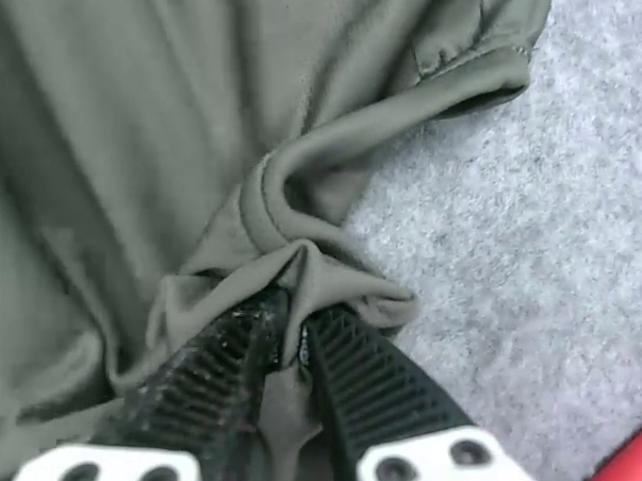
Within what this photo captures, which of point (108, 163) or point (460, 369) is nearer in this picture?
point (108, 163)

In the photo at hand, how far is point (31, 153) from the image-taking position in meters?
0.123

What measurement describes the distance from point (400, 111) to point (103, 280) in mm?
91

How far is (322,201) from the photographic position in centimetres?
13.6

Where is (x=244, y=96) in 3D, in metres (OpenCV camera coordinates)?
(-0.022, -0.041, 0.137)

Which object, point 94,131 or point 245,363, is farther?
point 94,131

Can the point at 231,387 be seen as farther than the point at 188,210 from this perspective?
No

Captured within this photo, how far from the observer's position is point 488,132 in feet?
0.507

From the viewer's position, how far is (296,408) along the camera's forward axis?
129 mm

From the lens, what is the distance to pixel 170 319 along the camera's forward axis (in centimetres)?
12.3

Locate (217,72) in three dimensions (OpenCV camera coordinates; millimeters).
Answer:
(-29, -47, 135)

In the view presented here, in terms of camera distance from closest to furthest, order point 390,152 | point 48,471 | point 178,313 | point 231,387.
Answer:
point 48,471
point 231,387
point 178,313
point 390,152

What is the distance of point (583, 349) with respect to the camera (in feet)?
0.556

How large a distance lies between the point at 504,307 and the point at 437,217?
0.039 meters

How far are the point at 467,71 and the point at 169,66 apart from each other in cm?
8.2

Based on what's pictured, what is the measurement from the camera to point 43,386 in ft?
0.399

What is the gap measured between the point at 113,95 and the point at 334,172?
62mm

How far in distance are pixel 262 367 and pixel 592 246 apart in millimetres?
124

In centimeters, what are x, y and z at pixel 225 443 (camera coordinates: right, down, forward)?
(-1.7, 3.5, 8.4)

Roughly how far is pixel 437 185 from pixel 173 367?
0.095 m

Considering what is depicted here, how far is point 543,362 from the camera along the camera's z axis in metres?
0.165

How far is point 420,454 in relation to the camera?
0.076 meters

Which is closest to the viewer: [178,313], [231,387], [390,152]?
[231,387]
